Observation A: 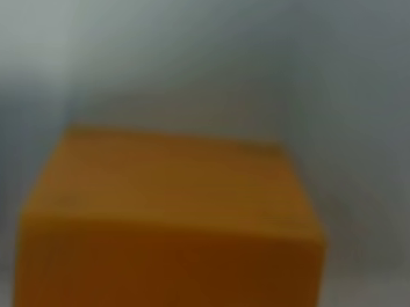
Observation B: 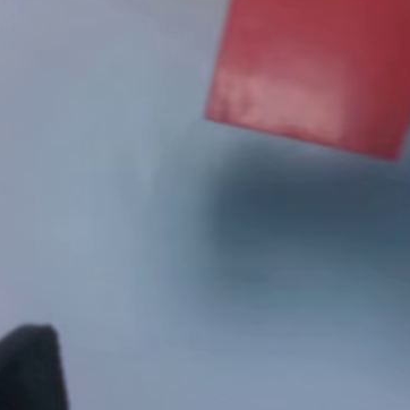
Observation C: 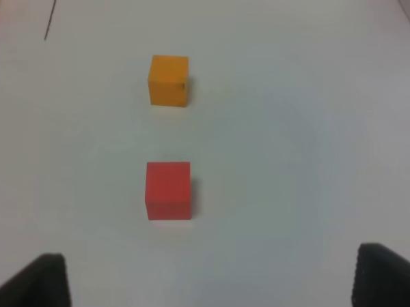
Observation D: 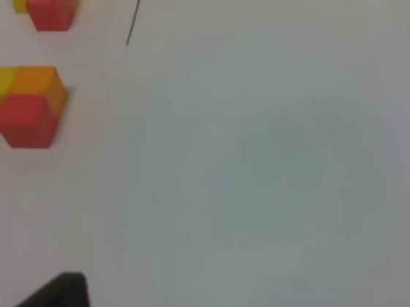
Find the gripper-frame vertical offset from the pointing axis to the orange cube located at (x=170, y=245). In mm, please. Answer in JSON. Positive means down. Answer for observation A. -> {"down_mm": -19}
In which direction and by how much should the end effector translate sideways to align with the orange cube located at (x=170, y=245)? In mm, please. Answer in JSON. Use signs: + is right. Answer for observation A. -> {"right_mm": -3}
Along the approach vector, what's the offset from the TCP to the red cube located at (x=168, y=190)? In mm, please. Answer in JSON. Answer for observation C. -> {"estimate_mm": 231}
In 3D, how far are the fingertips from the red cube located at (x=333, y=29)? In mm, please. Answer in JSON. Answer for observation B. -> {"estimate_mm": 59}
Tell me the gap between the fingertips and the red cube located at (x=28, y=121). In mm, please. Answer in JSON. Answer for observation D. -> {"estimate_mm": 390}
